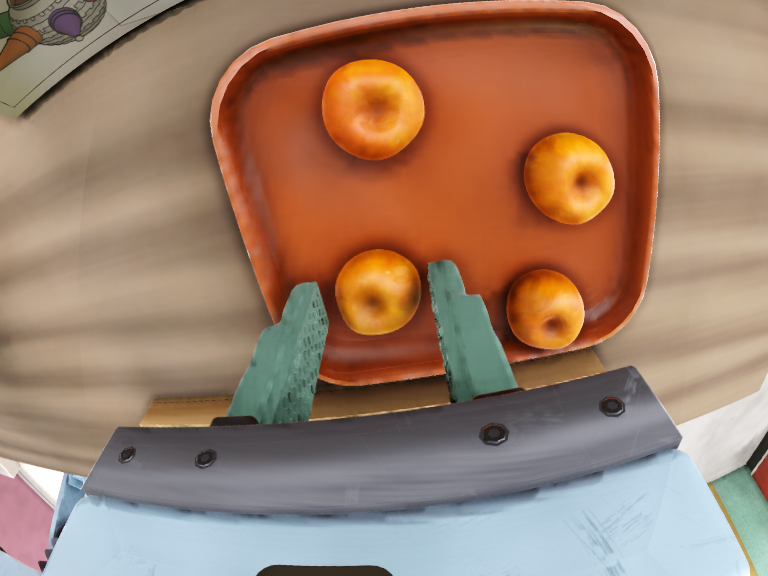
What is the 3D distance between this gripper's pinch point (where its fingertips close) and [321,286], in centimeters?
3.1

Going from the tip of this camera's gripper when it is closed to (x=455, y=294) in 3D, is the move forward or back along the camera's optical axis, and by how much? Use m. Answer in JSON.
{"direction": "back", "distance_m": 0.032}

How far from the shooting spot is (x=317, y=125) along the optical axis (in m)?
0.137

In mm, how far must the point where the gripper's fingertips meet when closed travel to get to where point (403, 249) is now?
24

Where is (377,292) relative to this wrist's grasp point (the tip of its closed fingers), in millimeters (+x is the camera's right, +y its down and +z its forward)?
(1, -1, -11)

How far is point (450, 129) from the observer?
0.453 feet

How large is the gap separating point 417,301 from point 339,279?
0.031 m

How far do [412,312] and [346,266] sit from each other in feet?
0.101

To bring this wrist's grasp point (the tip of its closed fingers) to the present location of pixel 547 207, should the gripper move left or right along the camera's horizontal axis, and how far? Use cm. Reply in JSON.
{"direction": "right", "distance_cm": 6.0}

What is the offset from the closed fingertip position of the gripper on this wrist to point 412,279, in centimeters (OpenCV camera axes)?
(1.4, -0.6, -0.7)

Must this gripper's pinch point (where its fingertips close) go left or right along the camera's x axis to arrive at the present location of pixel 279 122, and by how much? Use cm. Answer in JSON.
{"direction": "left", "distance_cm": 3.7}

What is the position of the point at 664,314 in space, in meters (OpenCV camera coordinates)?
(0.163, 0.015, 0.186)

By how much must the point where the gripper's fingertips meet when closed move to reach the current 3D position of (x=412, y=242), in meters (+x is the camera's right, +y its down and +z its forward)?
(0.015, -0.021, 0.008)

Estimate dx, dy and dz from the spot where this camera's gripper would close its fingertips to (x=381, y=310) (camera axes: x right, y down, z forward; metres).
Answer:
(0.002, 0.006, -0.007)

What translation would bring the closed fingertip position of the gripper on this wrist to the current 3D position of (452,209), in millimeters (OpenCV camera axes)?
(31, -34, 1)

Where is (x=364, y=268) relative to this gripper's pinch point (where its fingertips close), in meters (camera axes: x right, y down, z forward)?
(-0.004, -0.009, -0.012)

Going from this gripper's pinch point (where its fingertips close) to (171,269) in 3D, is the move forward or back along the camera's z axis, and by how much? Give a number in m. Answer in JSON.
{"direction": "forward", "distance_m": 0.020}

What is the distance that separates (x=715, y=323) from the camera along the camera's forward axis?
7.47 inches

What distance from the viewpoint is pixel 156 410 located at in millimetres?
208

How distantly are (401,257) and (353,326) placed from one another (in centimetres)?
3.2
